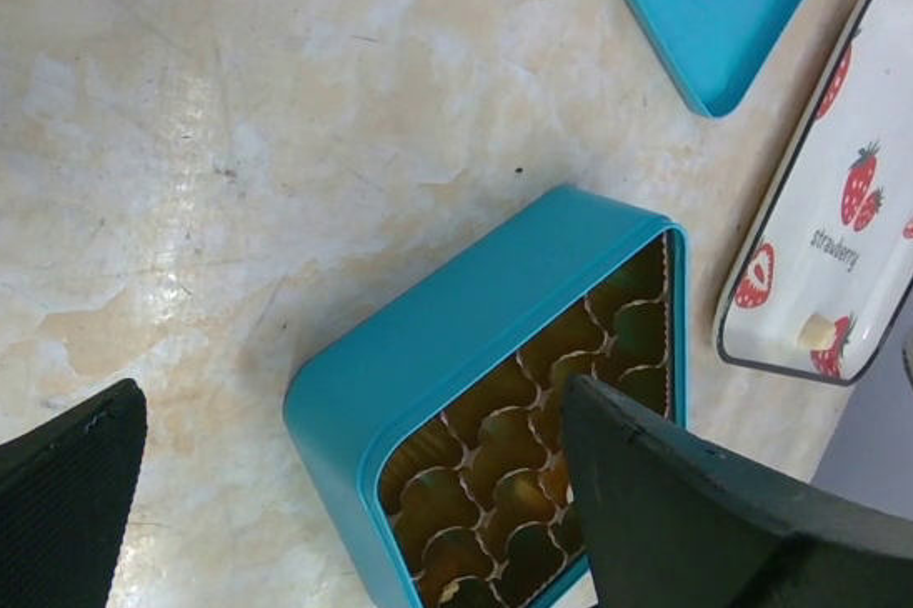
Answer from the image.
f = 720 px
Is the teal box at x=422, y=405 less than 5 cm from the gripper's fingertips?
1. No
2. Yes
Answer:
1
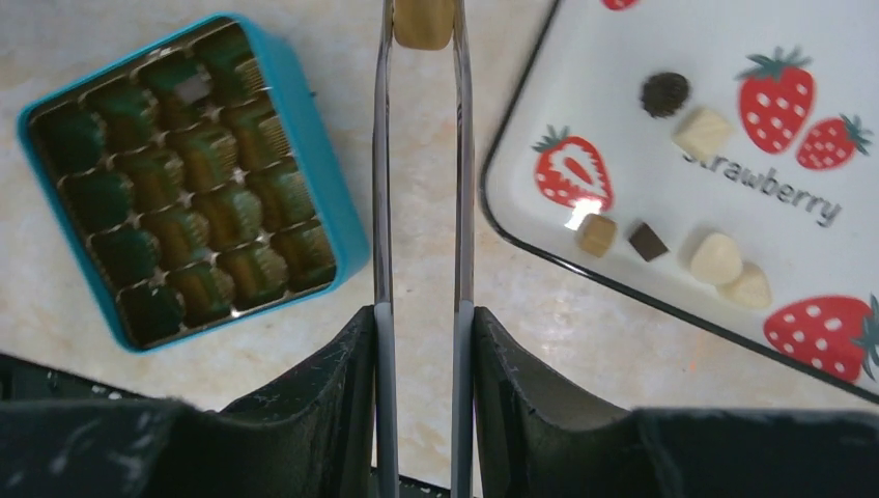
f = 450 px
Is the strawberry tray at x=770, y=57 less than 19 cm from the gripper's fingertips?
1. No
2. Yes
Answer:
1
